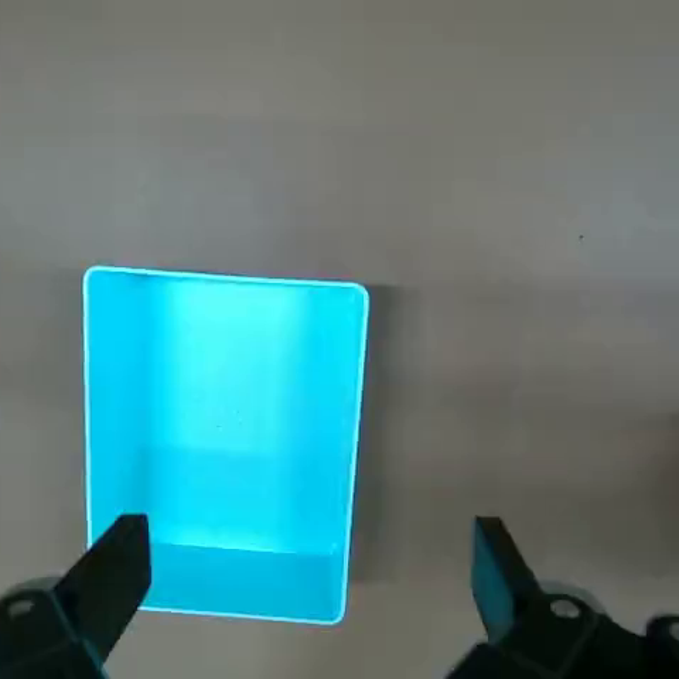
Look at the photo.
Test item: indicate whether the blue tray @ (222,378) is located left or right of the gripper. left
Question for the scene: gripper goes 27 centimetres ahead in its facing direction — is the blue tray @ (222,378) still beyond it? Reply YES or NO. YES
